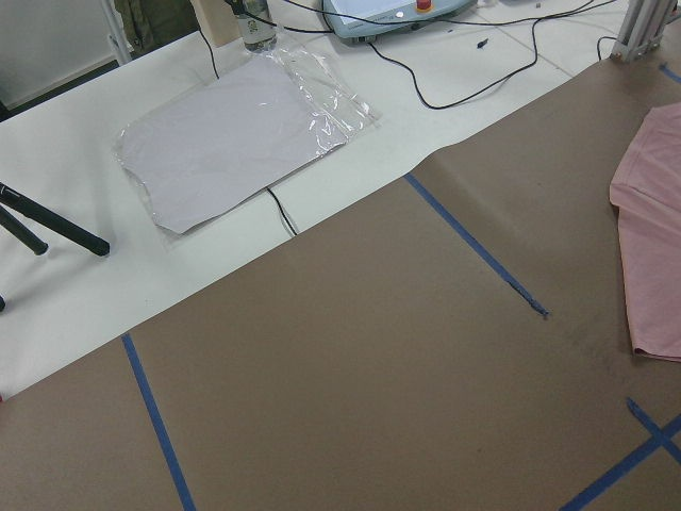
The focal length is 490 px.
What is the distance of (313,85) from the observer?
0.93 meters

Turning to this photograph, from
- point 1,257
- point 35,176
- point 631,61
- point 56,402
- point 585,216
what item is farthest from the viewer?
point 35,176

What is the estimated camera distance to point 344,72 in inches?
37.30

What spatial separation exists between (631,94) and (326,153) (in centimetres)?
45.7

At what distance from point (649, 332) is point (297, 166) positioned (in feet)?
1.82

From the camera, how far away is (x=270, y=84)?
3.066 ft

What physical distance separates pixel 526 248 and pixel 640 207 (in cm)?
14.7

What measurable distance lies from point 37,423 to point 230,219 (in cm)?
38.0

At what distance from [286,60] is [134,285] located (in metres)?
0.53

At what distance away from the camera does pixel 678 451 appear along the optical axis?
0.44 metres

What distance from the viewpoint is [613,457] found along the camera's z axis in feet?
1.47

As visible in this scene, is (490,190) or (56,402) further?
(490,190)

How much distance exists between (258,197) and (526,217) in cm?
41.7

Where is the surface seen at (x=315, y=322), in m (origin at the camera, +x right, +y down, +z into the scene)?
(-0.029, 0.072, 0.558)

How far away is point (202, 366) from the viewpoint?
1.796 ft

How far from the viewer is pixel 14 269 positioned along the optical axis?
0.78 m

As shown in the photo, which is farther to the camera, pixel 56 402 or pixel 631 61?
pixel 631 61

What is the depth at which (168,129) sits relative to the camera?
90.7 centimetres

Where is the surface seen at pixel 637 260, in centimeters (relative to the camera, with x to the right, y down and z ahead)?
(32.9, 0.2, 54.7)

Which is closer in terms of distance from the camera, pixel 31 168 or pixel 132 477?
pixel 132 477

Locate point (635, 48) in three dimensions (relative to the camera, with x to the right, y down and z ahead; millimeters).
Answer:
(418, -298, 698)

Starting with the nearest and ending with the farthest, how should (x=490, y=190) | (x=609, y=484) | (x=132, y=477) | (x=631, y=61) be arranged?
(x=609, y=484) → (x=132, y=477) → (x=490, y=190) → (x=631, y=61)

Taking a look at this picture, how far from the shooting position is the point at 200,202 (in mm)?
809
